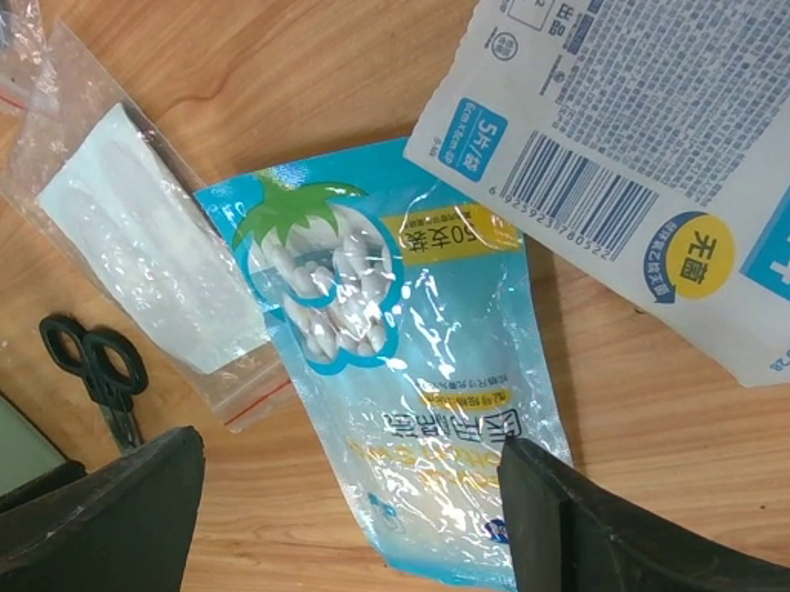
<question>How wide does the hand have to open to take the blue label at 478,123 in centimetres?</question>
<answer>1.0</answer>
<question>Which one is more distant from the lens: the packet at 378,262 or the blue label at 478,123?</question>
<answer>packet</answer>
